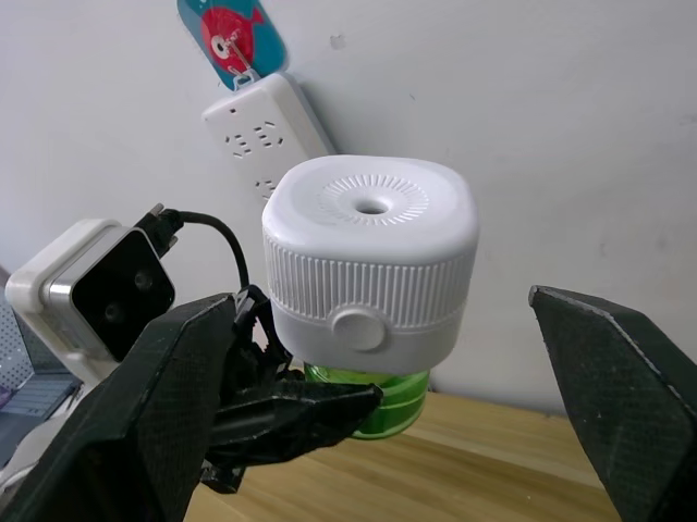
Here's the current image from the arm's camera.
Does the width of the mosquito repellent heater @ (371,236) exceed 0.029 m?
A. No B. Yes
B
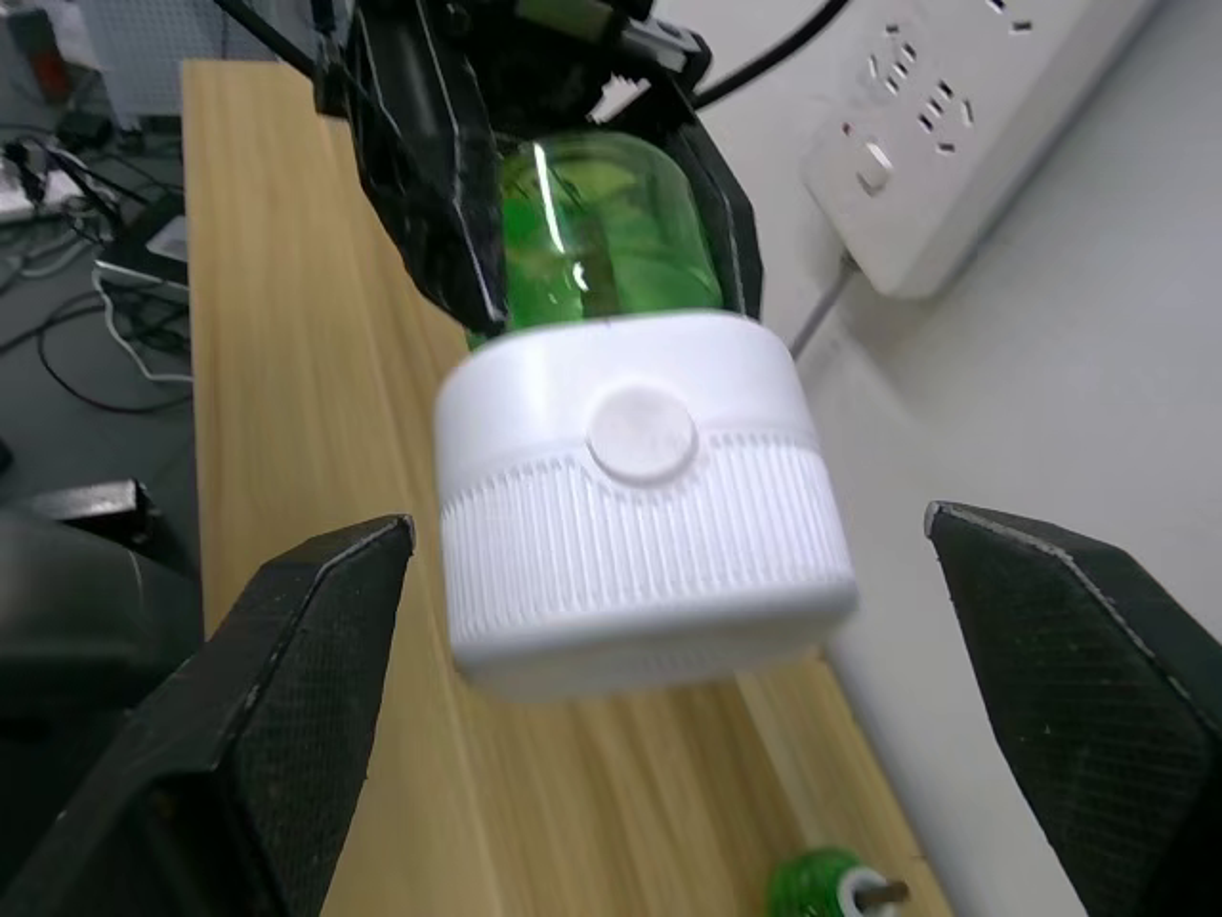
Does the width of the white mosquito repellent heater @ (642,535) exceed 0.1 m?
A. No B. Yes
A
